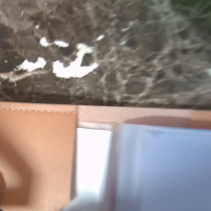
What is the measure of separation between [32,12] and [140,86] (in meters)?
0.063

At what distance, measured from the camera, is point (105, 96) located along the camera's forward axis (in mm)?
107

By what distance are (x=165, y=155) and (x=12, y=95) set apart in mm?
76

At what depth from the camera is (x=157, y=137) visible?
0.102 metres

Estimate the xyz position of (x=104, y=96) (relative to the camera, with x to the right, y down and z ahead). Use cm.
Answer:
(-0.1, -0.4, 10.7)

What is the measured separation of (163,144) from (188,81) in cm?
2.5

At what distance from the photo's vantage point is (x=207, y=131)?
0.101 metres

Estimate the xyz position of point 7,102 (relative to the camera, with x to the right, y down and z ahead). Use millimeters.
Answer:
(-51, -2, 111)

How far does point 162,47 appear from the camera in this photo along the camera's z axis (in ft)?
0.344

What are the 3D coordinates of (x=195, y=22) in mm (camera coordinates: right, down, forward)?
(32, -29, 104)

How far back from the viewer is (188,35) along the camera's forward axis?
0.341 feet

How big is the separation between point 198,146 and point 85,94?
48mm

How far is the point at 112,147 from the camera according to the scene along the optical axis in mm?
103

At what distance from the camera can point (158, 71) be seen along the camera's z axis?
105 mm

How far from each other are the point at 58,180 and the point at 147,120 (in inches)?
1.83

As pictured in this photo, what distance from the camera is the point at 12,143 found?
0.348 feet

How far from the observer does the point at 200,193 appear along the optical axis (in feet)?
0.327

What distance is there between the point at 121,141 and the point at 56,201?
0.040 meters
